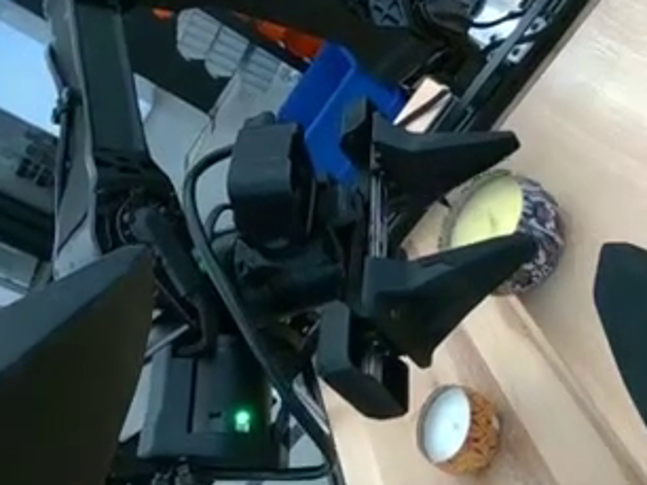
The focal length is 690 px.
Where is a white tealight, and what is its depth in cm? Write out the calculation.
Location: (447, 407)
Edges: (446, 390), (446, 460)
Apparent size = 460 − 390 = 70 px
Real size ≈ 5.0 cm
Distance = focal length × real size / apparent size = 690 × 5.0 / 70 = 49.3 cm
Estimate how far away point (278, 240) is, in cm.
35.7
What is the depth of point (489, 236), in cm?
34.6
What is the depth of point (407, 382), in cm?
32.5
